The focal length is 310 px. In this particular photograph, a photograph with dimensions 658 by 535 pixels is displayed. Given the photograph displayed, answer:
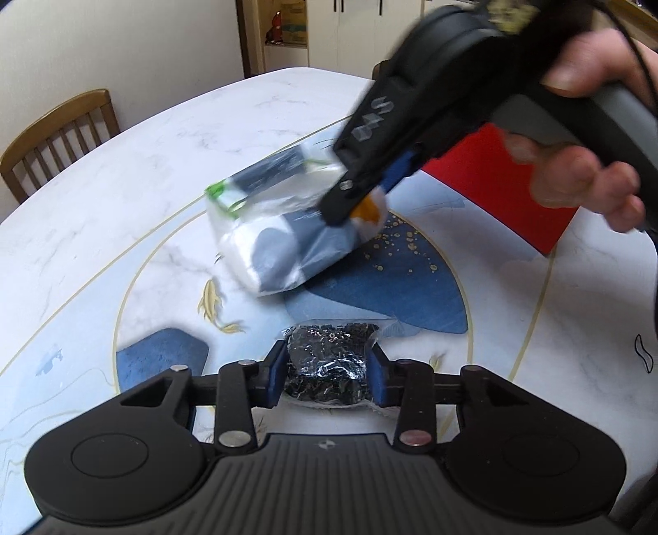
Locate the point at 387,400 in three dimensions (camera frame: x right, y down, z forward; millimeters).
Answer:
(20, 42, 95)

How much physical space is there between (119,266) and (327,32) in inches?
99.16

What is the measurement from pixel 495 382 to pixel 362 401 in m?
0.065

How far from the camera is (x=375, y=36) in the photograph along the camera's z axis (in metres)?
1.677

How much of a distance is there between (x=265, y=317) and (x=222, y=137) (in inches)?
10.49

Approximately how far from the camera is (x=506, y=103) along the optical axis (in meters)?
0.099

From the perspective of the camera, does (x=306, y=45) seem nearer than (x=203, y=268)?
No

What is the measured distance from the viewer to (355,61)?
6.364 feet

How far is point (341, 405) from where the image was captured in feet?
0.422

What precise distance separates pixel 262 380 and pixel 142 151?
388 millimetres

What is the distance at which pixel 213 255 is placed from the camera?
0.225 metres

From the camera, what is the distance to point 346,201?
16.9 centimetres

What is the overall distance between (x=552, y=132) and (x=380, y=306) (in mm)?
144

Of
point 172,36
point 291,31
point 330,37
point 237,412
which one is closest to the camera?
point 237,412

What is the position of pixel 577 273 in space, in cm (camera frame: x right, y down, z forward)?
(22.8, 0.0, 21.1)

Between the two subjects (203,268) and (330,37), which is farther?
(330,37)

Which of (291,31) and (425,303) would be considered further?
(291,31)

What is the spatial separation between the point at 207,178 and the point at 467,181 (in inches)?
10.08

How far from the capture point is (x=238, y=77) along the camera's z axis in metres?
1.105

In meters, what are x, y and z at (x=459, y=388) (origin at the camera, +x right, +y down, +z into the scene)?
(0.043, 0.037, 0.088)

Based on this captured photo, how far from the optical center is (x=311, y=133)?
0.343 meters

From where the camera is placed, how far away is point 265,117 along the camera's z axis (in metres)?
0.376

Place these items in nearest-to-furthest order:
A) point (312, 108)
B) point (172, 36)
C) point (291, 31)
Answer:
point (312, 108), point (172, 36), point (291, 31)
